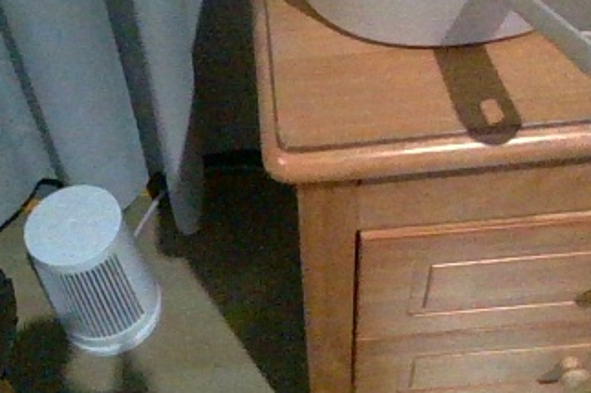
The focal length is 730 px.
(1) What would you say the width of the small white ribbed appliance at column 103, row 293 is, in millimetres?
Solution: Approx. 110 mm
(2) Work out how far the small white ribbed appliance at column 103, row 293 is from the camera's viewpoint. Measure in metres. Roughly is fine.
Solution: Approx. 0.80 m
